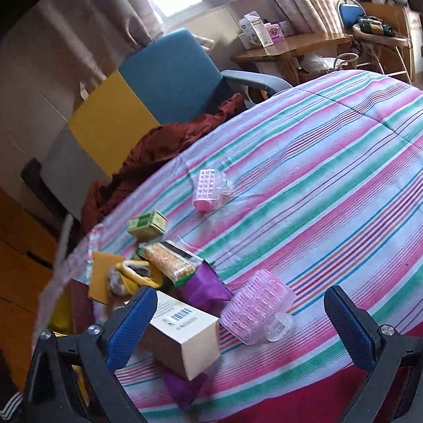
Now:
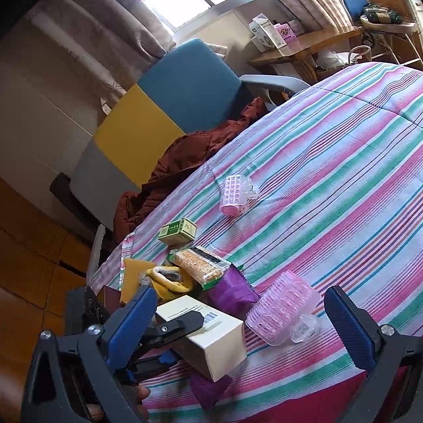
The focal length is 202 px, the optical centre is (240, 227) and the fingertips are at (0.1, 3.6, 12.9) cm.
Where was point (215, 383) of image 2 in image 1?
[190, 381]
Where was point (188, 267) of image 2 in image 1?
[159, 262]
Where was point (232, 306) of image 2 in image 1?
[205, 303]
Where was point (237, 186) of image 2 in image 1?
[211, 181]
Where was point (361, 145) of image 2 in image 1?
[340, 149]
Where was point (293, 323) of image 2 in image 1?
[269, 321]
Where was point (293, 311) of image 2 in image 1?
[268, 310]
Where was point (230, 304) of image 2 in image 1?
[203, 301]
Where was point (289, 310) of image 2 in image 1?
[264, 309]
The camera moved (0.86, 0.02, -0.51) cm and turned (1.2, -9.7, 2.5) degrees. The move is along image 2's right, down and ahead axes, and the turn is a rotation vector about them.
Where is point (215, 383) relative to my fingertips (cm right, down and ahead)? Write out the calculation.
Match in image 1: (190, 381)
Lens distortion: too large to triangulate
Depth ~ 15.5 cm
Right of the camera ~ -2.5 cm
Down from the camera ~ 15.5 cm
Offset = (right, down, depth) - fingertips = (-2.5, 15.5, 15.5) - (0.1, 3.6, 12.9) = (-2.6, 11.9, 2.6) cm
Would the fingertips close on that exact spot? no
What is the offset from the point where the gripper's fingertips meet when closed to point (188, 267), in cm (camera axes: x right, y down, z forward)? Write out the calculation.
Match in image 1: (159, 262)
Lens distortion: too large to triangulate
Depth ~ 24.8 cm
Right of the camera ~ -6.6 cm
Down from the camera ~ 5.1 cm
Offset = (right, down, depth) - fingertips = (-6.6, 5.1, 24.8) - (0.1, 3.6, 12.9) = (-6.7, 1.5, 11.9) cm
Would the fingertips close on that exact spot? no
